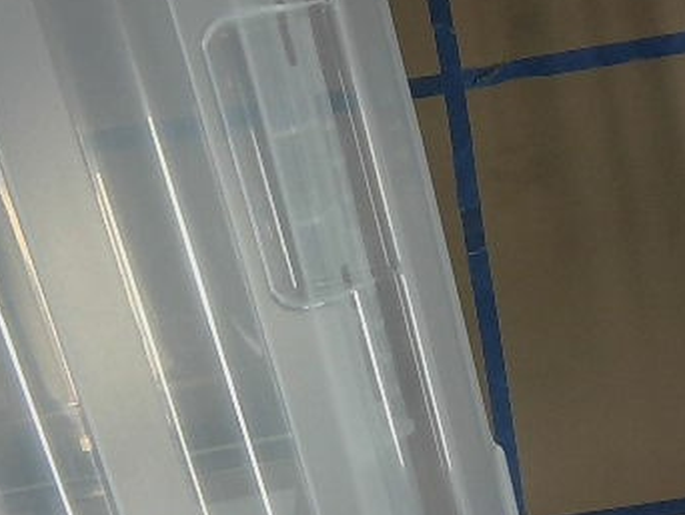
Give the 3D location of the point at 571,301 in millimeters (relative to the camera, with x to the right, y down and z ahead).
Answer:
(114, 22, 457)

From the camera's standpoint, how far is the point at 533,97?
43.1 cm

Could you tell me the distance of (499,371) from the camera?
46.9 cm

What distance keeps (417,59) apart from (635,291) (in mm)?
158

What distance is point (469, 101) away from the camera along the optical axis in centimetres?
43.4

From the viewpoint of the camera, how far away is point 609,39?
1.382 ft

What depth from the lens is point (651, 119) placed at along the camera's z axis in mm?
430

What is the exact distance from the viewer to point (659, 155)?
0.434m

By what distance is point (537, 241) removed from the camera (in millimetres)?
450

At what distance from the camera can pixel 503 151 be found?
439 millimetres

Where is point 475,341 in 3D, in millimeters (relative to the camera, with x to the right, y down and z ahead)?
(67, 42, 466)

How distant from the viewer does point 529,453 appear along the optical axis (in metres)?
0.480

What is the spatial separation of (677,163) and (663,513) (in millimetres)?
187

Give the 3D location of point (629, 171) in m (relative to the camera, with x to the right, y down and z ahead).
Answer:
(0.139, -0.042, 0.437)
